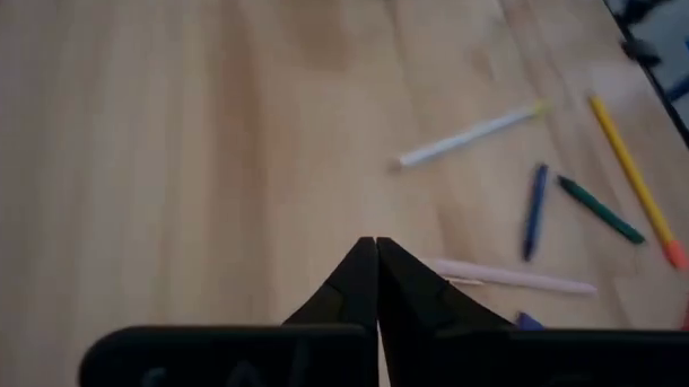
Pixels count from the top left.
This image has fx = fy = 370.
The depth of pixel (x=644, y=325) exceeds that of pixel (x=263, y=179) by 5 centimeters.
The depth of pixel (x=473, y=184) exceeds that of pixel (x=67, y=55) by 6 centimeters.
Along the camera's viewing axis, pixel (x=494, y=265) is 24 centimeters out.
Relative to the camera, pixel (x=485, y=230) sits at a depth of 25 centimeters.
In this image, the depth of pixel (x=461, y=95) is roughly 30 centimeters.
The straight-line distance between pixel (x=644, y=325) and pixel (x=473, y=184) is 16 centimeters.
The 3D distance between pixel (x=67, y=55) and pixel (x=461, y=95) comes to 27 centimeters.
